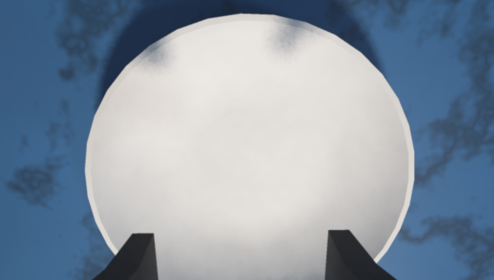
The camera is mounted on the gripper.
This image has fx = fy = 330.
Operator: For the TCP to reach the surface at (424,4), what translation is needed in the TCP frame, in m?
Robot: right by 0.108 / up by 0.088 / forward by 0.114
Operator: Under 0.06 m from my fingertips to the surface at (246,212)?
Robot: No.
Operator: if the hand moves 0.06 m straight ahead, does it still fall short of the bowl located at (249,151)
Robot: Yes.
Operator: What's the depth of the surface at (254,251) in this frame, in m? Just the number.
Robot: 0.226
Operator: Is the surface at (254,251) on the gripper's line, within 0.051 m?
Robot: No.
